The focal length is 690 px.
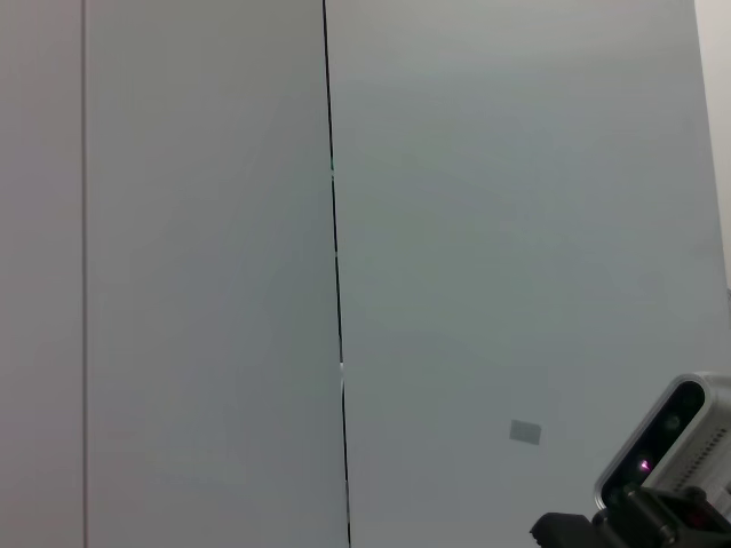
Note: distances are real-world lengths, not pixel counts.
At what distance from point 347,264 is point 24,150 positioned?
0.440 meters

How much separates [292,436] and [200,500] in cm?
15.5

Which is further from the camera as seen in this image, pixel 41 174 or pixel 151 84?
pixel 151 84

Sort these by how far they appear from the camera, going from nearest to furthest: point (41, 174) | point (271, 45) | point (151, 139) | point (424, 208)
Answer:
point (41, 174) < point (151, 139) < point (271, 45) < point (424, 208)

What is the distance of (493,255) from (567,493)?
0.254m

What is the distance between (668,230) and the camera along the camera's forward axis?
2.302 feet

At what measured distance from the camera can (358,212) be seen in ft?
2.621

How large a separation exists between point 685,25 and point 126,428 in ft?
2.111

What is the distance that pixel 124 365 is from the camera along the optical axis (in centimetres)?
45.9

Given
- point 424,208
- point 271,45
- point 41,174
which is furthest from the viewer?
point 424,208

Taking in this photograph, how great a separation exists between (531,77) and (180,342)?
1.546 feet

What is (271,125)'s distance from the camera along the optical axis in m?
0.684

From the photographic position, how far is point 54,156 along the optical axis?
419 millimetres

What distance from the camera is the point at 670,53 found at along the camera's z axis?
0.712 m

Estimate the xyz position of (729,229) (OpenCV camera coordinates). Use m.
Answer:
(0.834, -0.102, 1.626)

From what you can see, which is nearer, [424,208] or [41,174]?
[41,174]

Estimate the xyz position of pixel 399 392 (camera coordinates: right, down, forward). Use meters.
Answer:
(0.038, 0.132, 0.770)

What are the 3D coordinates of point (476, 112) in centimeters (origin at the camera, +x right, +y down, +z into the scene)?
(12.1, -17.7, 76.7)

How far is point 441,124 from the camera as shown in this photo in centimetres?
77.8

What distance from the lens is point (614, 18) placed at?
730mm

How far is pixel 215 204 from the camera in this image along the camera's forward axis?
1.896ft

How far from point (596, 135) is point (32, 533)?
0.615 meters

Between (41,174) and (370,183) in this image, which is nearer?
(41,174)
